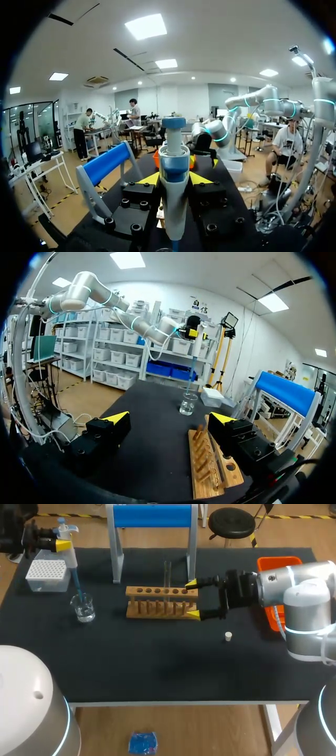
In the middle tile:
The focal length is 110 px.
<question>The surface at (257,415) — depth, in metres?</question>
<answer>1.335 metres or so.</answer>
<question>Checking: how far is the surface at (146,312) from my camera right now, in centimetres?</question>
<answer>The camera is 186.8 centimetres from the surface at (146,312).</answer>
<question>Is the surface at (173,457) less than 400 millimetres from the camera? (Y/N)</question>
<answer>Y</answer>
